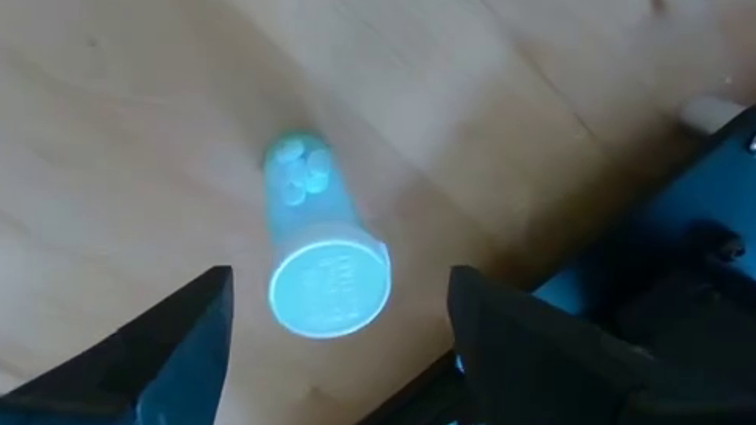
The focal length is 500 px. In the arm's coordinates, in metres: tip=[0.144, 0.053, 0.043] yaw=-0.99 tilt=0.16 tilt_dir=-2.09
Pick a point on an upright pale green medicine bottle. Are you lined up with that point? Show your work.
Upright pale green medicine bottle: at (322, 256)
Going straight down, the gripper lands at: (352, 272)
Gap right in the picture ≈ -0.006 m
Gap up in the picture ≈ 0.005 m
Picture right, in the arm's axes = (cos(yaw), sin(yaw)) = (cos(-0.99), sin(-0.99)) = (0.549, -0.836)
Picture up, in the arm's axes = (-sin(yaw), cos(yaw)) = (0.836, 0.549)
Move = gap right · picture right + gap up · picture up = -0.006 · (0.549, -0.836) + 0.005 · (0.836, 0.549) = (0.001, 0.008) m
Goal = tip + move = (0.144, 0.053) + (0.001, 0.008) = (0.145, 0.061) m
Distance to move = √(0.001² + 0.008²) = 0.008 m
Lined up (within 0.02 m)? 0.008 < 0.02, so yes
